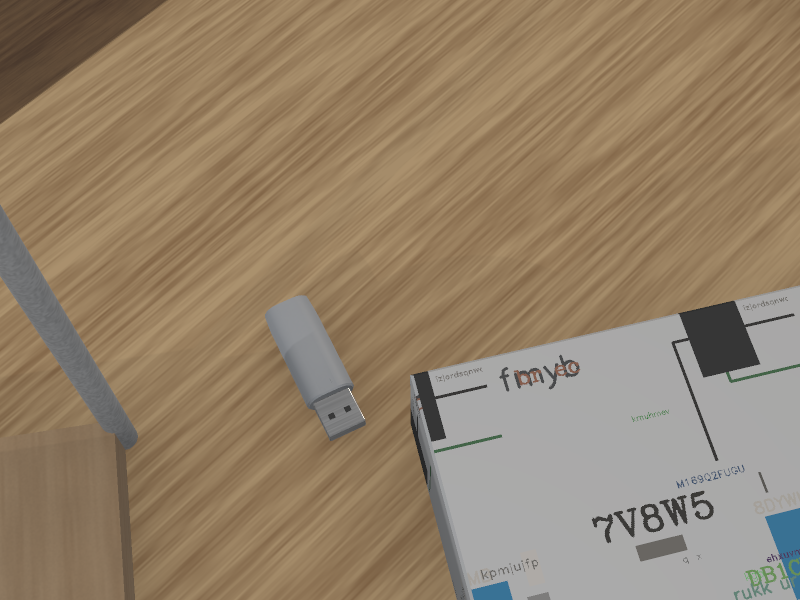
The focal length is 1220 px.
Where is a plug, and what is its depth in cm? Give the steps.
Location: (315, 365)
Endpoints: (283, 302), (348, 432)
Apparent size = √((348 − 283)² + (432 − 302)²) = 145 px
Real size ≈ 4.6 cm
Depth = focal length × real size ÷ apparent size = 1220 × 4.6 ÷ 145 = 38.7 cm
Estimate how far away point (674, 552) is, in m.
0.314
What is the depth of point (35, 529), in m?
0.344
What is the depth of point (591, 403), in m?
0.332
